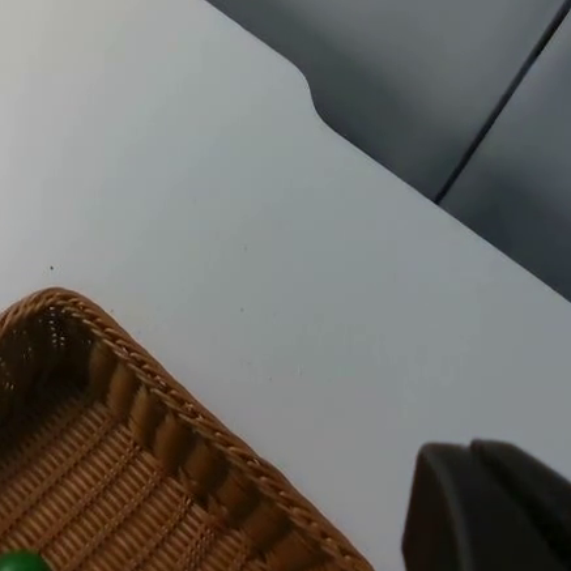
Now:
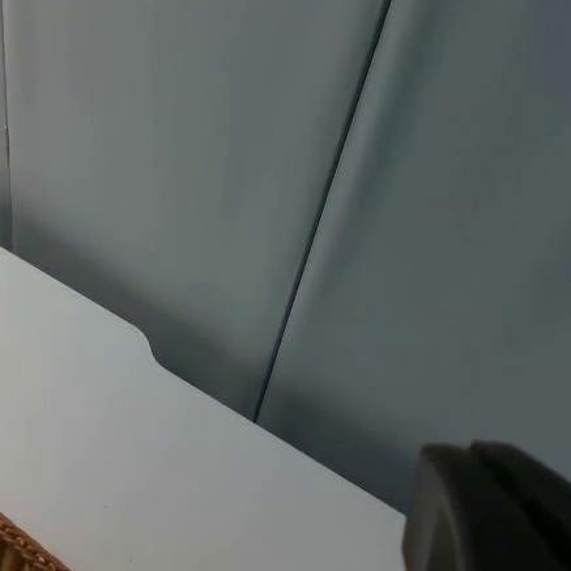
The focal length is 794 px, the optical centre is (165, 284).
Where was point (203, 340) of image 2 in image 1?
[386, 89]
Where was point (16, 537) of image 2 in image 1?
[130, 353]
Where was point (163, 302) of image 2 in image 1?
[338, 32]
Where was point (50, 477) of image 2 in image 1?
[174, 265]
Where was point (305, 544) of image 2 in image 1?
[499, 378]
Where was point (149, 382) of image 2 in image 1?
[309, 145]
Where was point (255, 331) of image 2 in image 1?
[470, 84]
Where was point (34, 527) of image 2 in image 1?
[153, 326]
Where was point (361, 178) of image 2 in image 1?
out of view
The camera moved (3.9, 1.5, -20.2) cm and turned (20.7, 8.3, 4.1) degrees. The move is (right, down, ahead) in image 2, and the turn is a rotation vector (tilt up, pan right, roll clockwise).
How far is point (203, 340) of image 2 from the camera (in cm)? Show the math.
Same point in image 1: (386, 89)
Lens distortion: small
Corrected for the turn = (386, 89) rotated by (-20.7, -8.3, -4.1) degrees = (258, 371)
Parallax in x = 258 - 203 = 55 px
Pixels from centre = 258 - 165 = 93 px
Depth = (focal length * move right - pixels from centre * move ahead) / parallax = (794 * 3.9 - 93 * (-20.2)) / 55 = (3096.6 - (-1878.6)) / 55 = 4975.2 / 55 = 90.5 cm
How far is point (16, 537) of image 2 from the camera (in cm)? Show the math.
Same point in image 1: (130, 353)
Lens distortion: small
Corrected for the turn = (130, 353) rotated by (-20.7, -8.3, -4.1) degrees = (19, 677)
Parallax in y = 677 - 537 = 140 px
Pixels from centre = 677 - 284 = 393 px
Depth = (focal length * move down - pixels from centre * move ahead) / parallax = (794 * 1.5 - 393 * (-20.2)) / 140 = (1191 - (-7938.6)) / 140 = 9129.6 / 140 = 65.2 cm
